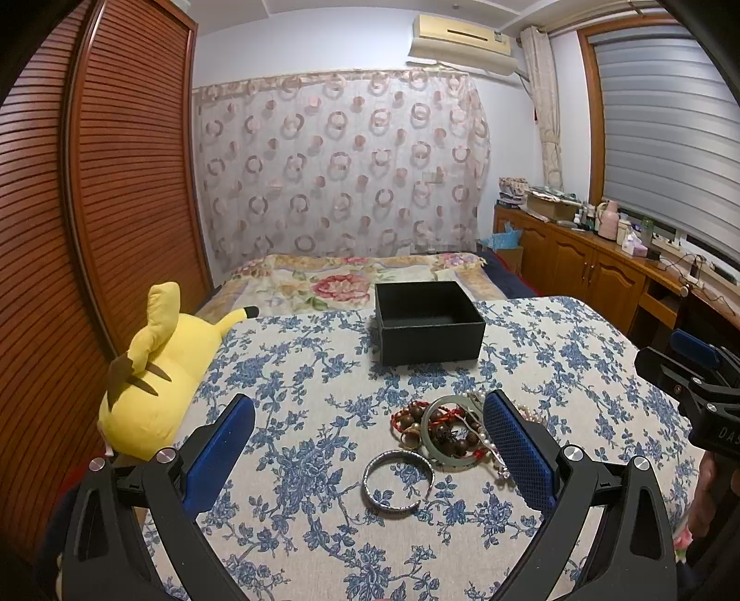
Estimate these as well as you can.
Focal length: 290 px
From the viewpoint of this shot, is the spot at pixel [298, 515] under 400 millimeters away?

yes

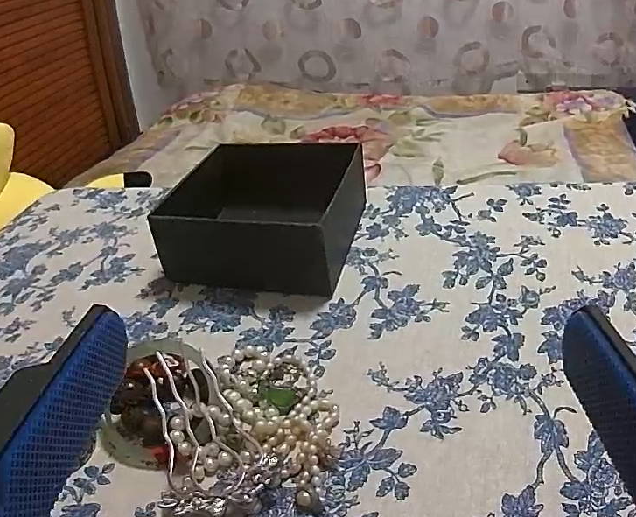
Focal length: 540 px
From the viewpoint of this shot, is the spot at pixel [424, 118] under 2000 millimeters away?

yes

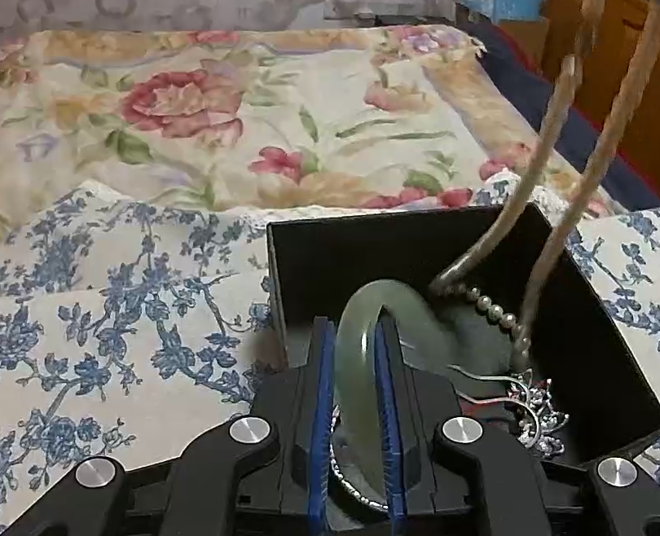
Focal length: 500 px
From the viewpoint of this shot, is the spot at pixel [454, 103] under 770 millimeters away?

no

